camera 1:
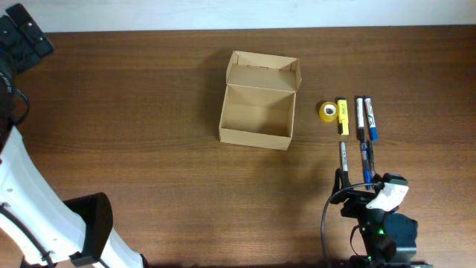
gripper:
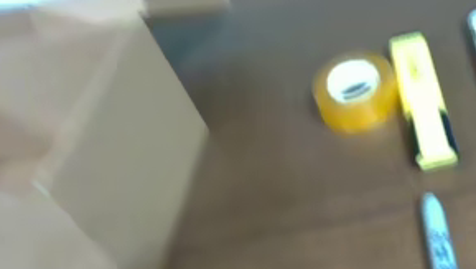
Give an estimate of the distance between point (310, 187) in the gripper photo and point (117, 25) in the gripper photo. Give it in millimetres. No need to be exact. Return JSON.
{"result_mm": 153}

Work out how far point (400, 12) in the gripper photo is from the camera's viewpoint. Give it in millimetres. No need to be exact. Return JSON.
{"result_mm": 405}

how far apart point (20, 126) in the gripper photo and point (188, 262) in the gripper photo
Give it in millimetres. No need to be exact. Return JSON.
{"result_mm": 197}

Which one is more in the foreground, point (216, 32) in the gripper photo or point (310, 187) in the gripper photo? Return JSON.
{"result": "point (310, 187) in the gripper photo"}

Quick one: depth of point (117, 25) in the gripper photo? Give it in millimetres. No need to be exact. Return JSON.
{"result_mm": 340}

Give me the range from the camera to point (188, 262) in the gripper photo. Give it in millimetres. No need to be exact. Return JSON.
{"result_mm": 319}

